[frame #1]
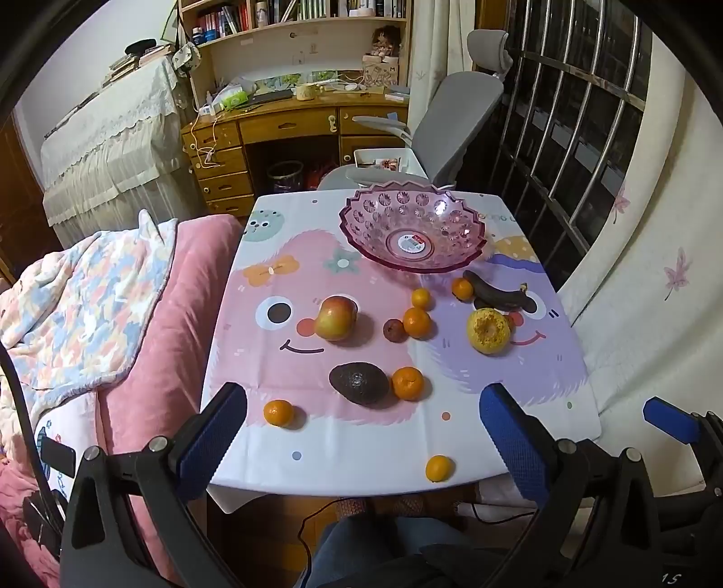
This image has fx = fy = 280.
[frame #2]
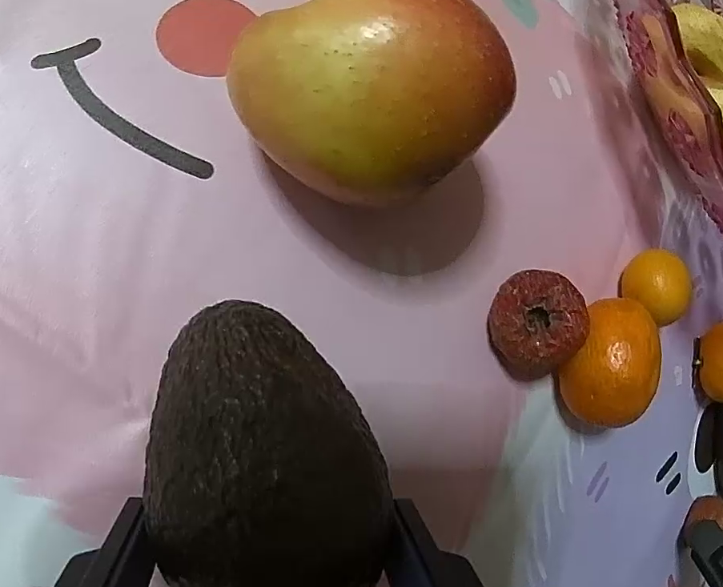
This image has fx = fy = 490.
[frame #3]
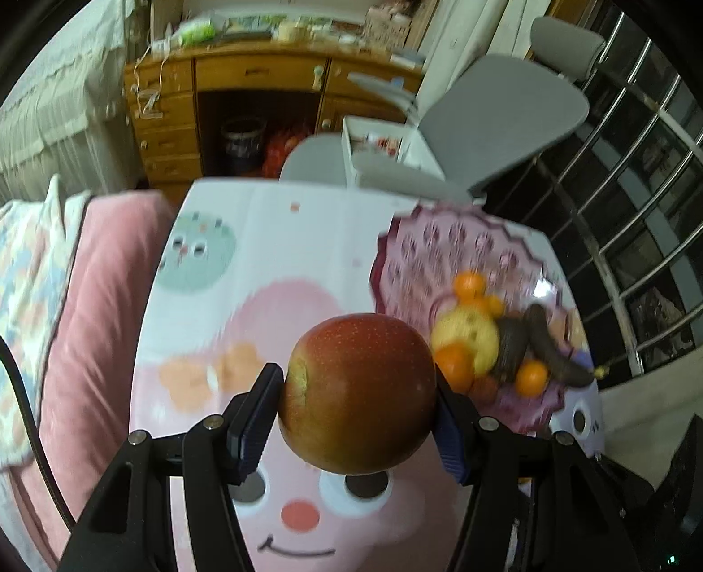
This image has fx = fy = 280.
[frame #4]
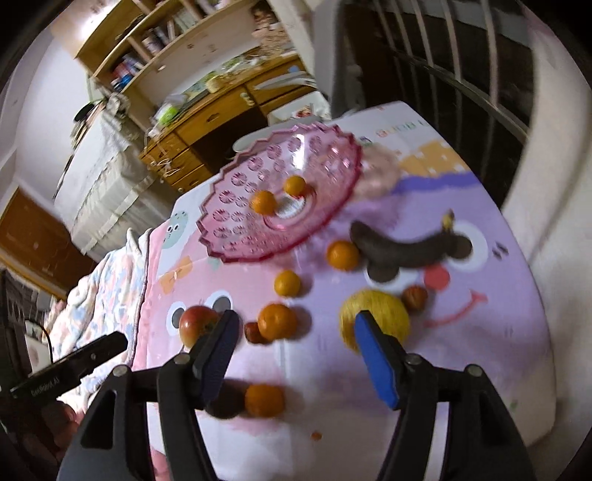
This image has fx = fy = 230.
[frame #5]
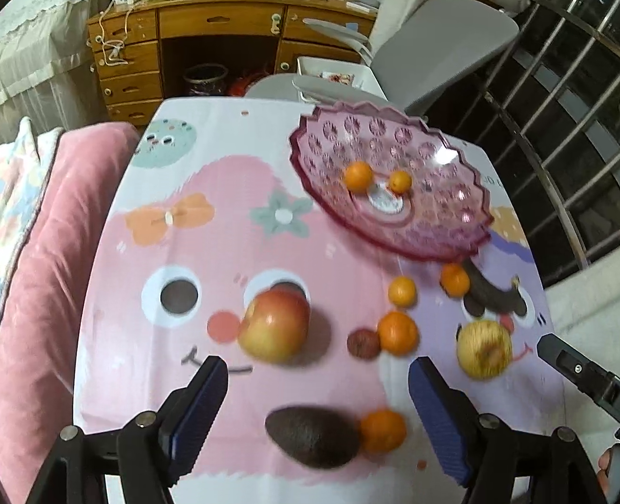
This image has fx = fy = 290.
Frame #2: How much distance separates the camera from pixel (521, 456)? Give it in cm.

16.8 cm

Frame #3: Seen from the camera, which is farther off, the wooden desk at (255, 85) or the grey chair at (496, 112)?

the wooden desk

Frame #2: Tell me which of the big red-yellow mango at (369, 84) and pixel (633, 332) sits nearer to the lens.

the big red-yellow mango at (369, 84)

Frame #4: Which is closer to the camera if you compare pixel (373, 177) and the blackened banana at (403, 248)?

the blackened banana at (403, 248)

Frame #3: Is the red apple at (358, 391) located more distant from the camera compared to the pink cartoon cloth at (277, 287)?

no

